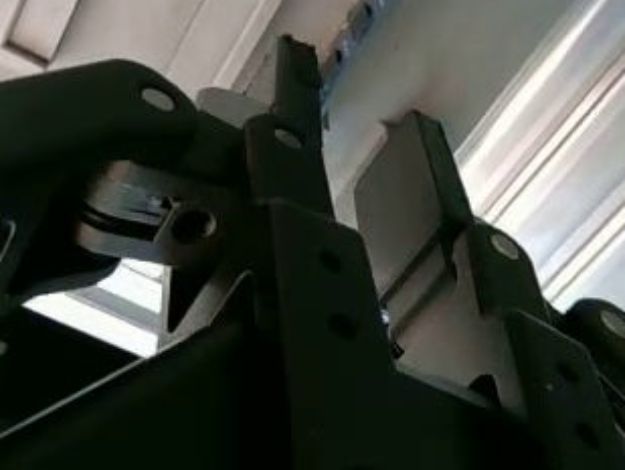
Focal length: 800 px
Input: What's the range from the camera to the surface at (195,371)?
Output: 8.0 cm
Input: Let me check the distance from the surface at (623,371) to the surface at (298,339).
Output: 5.9 cm
Input: How far does the camera sit from the surface at (304,426)?
Output: 7.3 cm
